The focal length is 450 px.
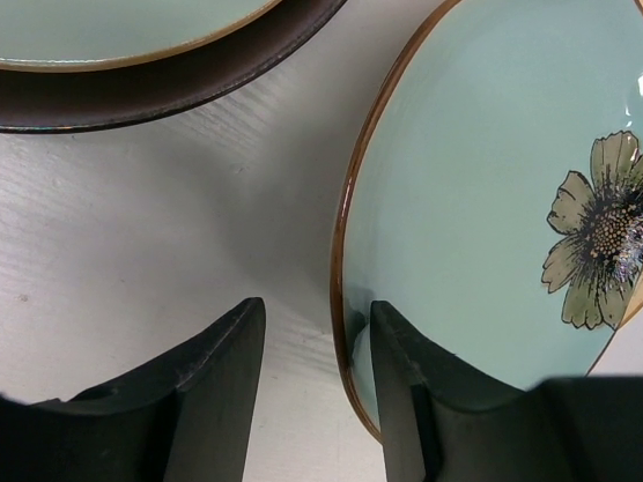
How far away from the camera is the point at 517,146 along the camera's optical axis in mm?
192

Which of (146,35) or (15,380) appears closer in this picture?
(146,35)

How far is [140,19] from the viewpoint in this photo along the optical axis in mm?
118

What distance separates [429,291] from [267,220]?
0.077 meters

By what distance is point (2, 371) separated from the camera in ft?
0.518

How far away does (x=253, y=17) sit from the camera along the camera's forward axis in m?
0.125

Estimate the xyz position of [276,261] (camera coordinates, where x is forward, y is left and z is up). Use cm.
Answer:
(18.4, 1.8, -0.9)

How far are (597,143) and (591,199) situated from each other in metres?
0.027

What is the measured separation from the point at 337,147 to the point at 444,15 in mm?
59

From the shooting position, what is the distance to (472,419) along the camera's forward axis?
45 millimetres

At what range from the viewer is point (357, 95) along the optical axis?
17.5 cm

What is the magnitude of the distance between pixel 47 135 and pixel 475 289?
176 millimetres

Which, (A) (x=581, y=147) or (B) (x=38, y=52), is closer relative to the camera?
(B) (x=38, y=52)

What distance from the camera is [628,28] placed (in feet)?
0.619

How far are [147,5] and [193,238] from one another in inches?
3.07

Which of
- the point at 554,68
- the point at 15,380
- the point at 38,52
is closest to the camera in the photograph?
the point at 38,52

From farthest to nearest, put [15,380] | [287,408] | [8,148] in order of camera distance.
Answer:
1. [287,408]
2. [15,380]
3. [8,148]

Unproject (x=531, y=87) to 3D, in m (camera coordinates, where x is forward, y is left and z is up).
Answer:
(0.185, -0.086, 0.063)

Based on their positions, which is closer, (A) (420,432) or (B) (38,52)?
(A) (420,432)

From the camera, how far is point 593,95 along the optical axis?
19.7 centimetres

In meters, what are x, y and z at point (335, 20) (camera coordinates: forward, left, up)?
(0.163, -0.005, 0.079)

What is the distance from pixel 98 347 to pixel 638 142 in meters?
0.257

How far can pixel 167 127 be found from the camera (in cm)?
15.4
